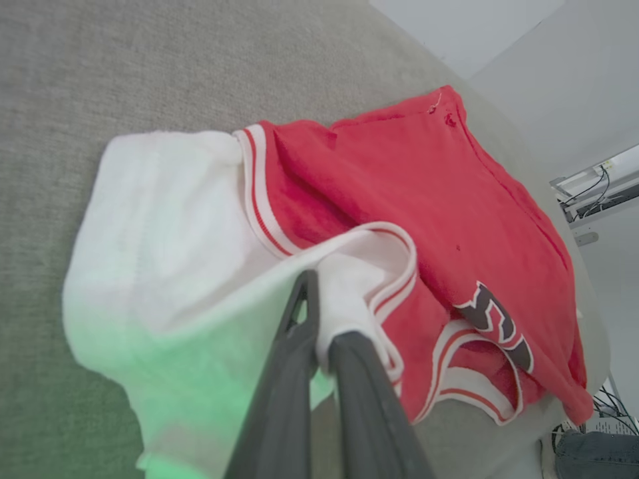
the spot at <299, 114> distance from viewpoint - 19cm
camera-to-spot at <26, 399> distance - 10cm
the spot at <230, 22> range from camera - 18cm
